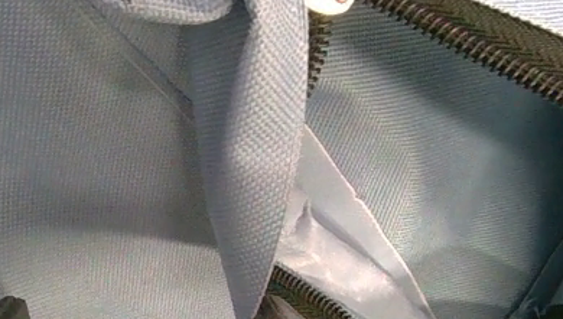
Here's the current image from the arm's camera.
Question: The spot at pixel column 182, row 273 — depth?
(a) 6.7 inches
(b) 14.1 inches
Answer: (a) 6.7 inches

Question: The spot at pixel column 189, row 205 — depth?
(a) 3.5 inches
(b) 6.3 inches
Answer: (b) 6.3 inches

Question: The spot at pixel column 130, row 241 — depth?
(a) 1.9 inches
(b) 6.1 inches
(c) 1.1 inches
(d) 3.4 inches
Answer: (b) 6.1 inches

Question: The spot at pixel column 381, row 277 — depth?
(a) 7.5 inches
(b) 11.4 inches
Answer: (a) 7.5 inches

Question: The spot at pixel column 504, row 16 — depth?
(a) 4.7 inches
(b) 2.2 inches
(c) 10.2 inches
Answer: (a) 4.7 inches

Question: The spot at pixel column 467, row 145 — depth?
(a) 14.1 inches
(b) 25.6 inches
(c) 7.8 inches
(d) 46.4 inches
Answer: (c) 7.8 inches

